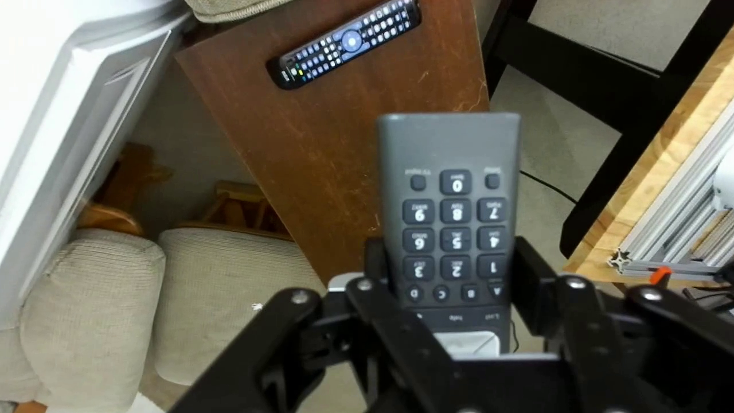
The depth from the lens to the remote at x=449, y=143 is 137 millimeters.
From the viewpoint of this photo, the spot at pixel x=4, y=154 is 305 millimeters away.
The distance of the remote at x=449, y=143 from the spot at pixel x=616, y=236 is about 702 millimeters.
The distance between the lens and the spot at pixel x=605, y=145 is 1639 millimeters.
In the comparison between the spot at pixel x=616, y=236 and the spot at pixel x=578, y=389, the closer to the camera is the spot at pixel x=578, y=389.
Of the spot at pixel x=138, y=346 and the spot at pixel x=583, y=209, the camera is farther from the spot at pixel x=138, y=346.
